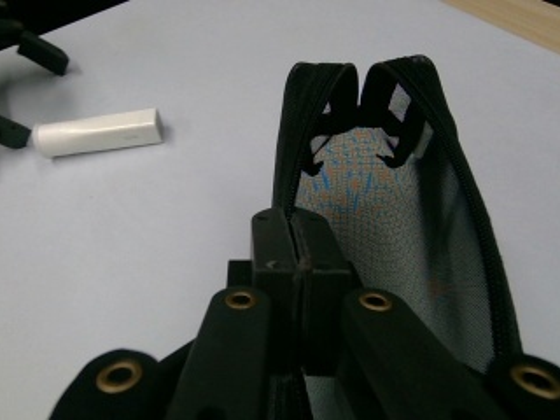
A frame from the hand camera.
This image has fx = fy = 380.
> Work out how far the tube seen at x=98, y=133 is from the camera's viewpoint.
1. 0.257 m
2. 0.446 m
1. 0.257 m
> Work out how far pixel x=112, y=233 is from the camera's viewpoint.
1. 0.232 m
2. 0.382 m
1. 0.232 m
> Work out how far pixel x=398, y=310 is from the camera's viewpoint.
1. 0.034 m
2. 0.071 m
2. 0.071 m
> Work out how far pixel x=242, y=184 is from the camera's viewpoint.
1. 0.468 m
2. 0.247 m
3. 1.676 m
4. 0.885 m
2. 0.247 m
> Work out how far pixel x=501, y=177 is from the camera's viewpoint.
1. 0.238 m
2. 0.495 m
1. 0.238 m
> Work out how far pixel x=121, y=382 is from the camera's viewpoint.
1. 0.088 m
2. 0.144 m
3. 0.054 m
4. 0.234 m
3. 0.054 m
